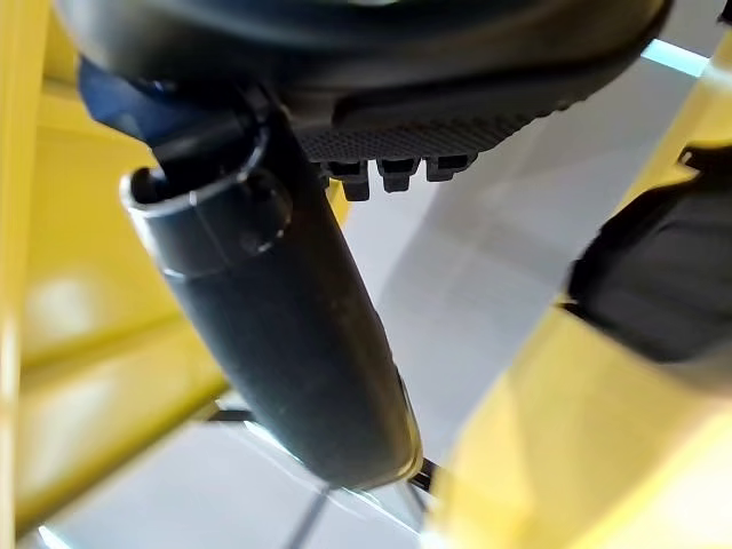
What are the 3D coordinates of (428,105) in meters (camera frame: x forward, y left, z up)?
(0.055, -0.010, 0.028)

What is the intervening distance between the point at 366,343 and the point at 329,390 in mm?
12

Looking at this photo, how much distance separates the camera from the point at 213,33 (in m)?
0.04

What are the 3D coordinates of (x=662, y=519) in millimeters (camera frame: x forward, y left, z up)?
(156, -136, -109)

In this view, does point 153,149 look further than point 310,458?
No

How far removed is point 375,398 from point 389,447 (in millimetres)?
17

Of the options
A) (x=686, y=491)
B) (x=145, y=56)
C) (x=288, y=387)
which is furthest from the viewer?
(x=686, y=491)

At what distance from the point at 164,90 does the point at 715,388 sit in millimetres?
238

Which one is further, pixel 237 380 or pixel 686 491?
pixel 686 491

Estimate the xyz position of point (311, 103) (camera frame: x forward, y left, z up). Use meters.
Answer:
(0.053, 0.008, 0.027)

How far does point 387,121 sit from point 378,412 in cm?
5.8

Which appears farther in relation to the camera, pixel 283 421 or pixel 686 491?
pixel 686 491

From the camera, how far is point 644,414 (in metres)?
0.18

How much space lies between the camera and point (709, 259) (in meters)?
0.18

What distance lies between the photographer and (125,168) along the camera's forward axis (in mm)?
203

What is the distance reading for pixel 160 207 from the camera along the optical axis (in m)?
0.05

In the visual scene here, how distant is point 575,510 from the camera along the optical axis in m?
0.18

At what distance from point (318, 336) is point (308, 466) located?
0.128 ft

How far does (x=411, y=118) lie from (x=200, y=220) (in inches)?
1.48

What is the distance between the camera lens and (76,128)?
0.545 feet

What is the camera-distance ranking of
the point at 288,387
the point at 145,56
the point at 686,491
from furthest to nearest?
the point at 686,491
the point at 288,387
the point at 145,56

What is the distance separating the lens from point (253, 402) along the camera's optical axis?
6.9 centimetres

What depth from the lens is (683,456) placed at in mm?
156
